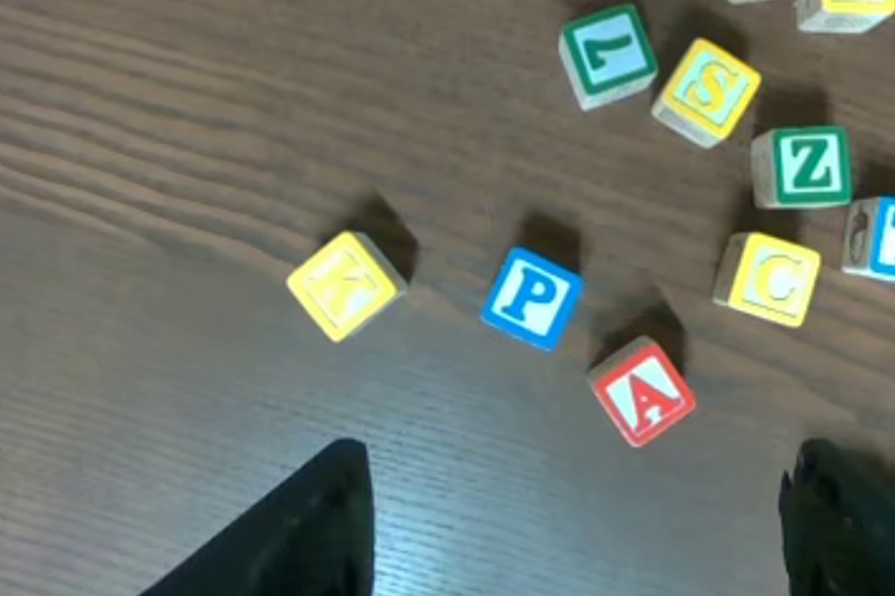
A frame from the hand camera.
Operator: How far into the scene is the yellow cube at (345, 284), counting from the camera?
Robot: Roughly 30.4 cm.
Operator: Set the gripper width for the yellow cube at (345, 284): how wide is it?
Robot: Roughly 3.4 cm.
